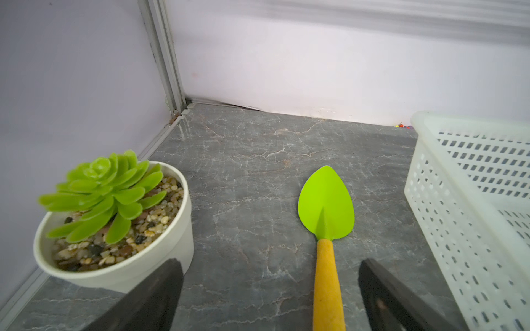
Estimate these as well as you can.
Query: How far ahead of your fingertips is the lime-green plastic trowel located at <326, 214>, counting only the way the gripper faces? Answer in metres. Tell me briefly.
Result: About 0.123 m.
Query: Looking at this frame, should the TCP go left to align with the lime-green plastic trowel located at <326, 214>?
Result: No.
Query: Which way is the white perforated basket located at <475, 194>, left or right of the gripper jaws? Tell me briefly.
Result: Should be right.
Query: gripper pushed 0.1 m where it points... still short of the white perforated basket located at <475, 194>?
Result: No.
